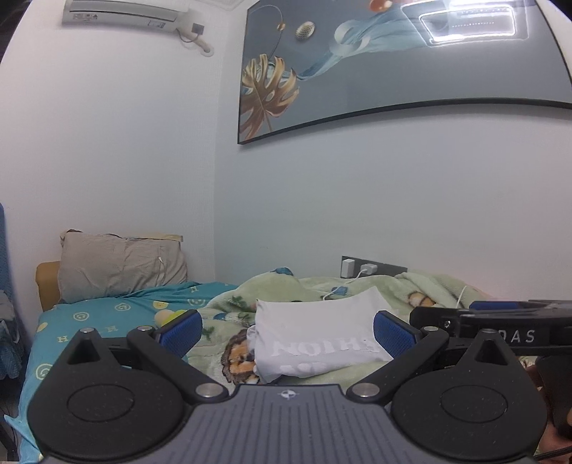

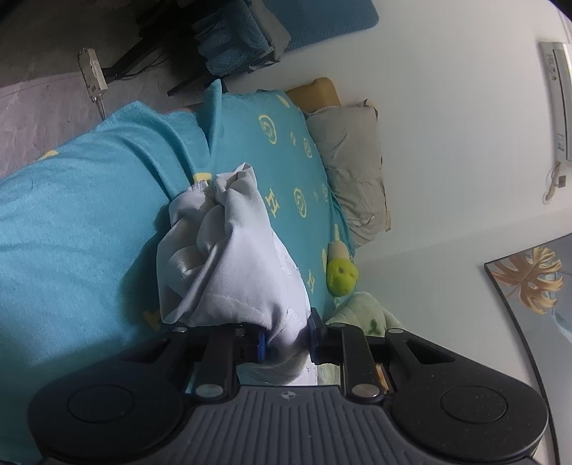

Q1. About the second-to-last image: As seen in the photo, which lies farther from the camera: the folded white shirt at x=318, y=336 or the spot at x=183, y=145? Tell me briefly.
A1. It's the spot at x=183, y=145.

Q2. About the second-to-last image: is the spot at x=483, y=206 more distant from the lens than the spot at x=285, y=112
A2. No

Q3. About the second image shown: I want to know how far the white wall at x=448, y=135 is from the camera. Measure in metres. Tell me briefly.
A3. It's roughly 1.134 meters from the lens.

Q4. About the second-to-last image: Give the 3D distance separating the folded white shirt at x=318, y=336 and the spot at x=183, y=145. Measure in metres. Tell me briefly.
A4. It comes to 1.405 meters.

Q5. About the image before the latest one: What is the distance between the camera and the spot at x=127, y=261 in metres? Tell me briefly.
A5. It's about 1.095 meters away.

